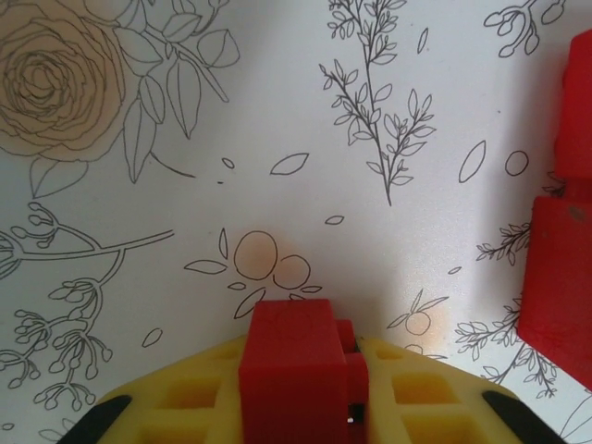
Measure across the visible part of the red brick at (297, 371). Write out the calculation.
Real size ≈ 2.4 cm
Edge pixels: (239, 371), (366, 371)
Size in pixels = 366 - 239 = 127 px
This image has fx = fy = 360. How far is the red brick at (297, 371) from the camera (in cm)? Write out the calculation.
Depth = focal length × real size / size in pixels = 360 × 2.4 / 127 = 6.8 cm
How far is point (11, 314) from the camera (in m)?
0.092
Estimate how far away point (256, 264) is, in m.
0.092
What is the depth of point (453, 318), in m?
0.095
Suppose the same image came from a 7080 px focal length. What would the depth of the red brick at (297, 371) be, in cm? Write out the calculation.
Depth = focal length × real size / size in pixels = 7080 × 2.4 / 127 = 133.8 cm
